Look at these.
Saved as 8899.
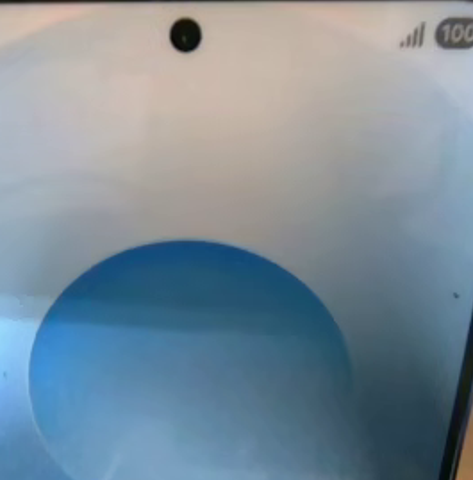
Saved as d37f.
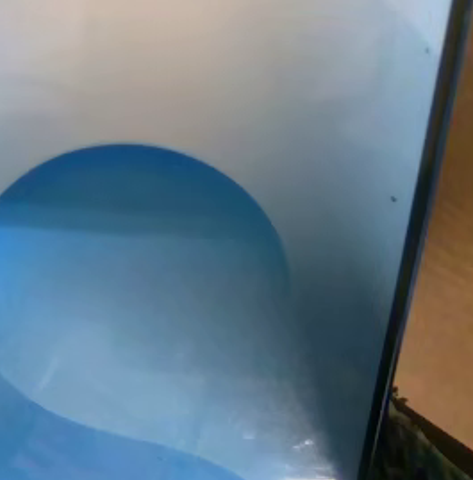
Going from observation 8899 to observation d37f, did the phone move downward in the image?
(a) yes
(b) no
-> (b)
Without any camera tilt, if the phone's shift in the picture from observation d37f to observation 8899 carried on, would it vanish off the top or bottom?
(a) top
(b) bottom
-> (b)
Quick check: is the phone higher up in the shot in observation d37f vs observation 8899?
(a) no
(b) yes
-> (b)
